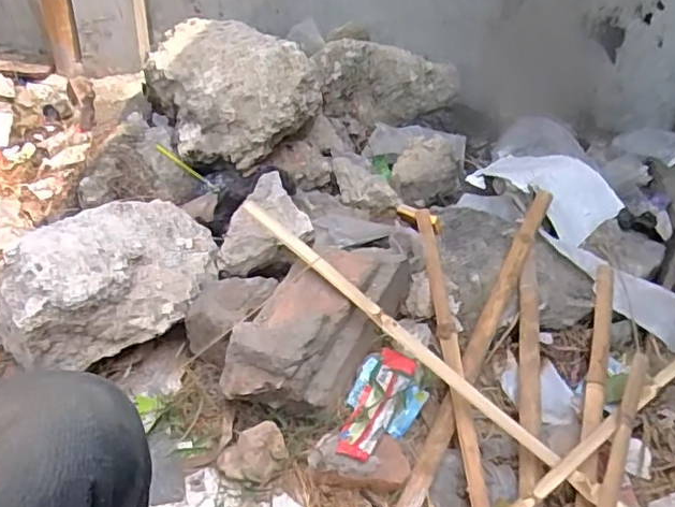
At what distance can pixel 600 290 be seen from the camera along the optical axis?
110.7cm

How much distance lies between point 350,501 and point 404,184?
0.658 meters

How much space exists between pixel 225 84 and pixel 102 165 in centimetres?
28.5

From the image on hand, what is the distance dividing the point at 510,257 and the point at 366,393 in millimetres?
363

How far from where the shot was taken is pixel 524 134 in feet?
4.636

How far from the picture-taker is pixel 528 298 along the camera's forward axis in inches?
41.10

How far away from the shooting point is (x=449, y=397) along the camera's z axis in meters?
0.924

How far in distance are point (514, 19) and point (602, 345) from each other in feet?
2.577

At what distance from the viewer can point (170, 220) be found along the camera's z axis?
102.8cm

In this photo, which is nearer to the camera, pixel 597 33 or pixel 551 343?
pixel 551 343

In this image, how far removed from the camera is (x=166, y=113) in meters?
1.281

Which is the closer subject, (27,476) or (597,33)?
(27,476)

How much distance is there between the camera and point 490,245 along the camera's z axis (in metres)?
1.155

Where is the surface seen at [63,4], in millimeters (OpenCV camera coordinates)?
(-647, -587, 1405)

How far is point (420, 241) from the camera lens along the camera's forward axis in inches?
43.43

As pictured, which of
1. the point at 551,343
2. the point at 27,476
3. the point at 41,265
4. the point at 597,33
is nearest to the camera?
the point at 27,476

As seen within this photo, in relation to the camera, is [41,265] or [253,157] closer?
[41,265]

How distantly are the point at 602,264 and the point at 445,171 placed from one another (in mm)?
334

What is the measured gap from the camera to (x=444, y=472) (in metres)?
0.868

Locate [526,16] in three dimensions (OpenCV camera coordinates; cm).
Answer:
(41.9, -52.9, 141.5)

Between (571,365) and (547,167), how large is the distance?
1.436 feet

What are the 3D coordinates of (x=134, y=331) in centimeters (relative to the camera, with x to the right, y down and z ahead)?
(-30.0, 11.5, 88.3)

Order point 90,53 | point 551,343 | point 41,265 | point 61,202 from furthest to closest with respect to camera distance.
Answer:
point 90,53 → point 61,202 → point 551,343 → point 41,265
